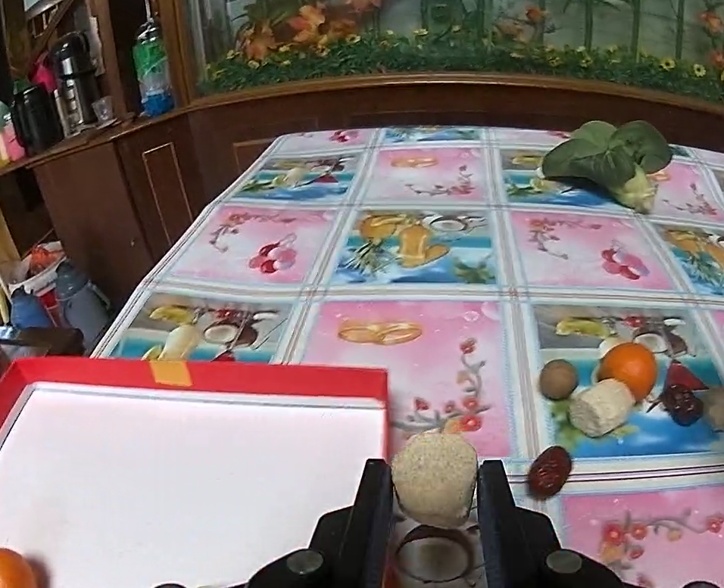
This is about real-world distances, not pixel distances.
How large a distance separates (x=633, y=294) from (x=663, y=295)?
0.087 ft

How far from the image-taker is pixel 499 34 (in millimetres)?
1155

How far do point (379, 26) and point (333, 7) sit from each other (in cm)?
14.2

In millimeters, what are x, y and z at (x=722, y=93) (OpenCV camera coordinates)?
(1069, -679, 1033)

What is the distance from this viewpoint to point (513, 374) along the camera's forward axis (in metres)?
0.257

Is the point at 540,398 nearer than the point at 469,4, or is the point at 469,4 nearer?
the point at 540,398

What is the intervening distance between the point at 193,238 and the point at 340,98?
957 millimetres

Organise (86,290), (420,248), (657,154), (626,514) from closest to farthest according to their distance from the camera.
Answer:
1. (626,514)
2. (420,248)
3. (657,154)
4. (86,290)

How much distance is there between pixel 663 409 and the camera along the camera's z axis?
21.8 centimetres

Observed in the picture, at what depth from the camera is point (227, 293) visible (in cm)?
35.6

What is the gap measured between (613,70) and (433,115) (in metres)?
0.557

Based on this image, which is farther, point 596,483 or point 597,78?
point 597,78

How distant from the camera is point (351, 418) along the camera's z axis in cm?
23.7

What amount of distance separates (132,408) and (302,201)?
11.33 inches

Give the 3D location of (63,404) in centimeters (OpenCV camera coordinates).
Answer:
(-20.0, 6.4, 25.7)

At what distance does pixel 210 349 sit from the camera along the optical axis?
0.996 feet

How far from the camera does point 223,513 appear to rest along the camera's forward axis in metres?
0.195

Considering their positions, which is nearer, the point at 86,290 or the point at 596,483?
the point at 596,483

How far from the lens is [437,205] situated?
44.9 cm

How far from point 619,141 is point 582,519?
15.87 inches

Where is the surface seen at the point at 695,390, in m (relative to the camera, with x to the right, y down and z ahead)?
(0.199, 0.054, 0.225)

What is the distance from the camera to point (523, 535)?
78 mm

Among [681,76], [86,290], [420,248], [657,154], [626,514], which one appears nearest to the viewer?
[626,514]
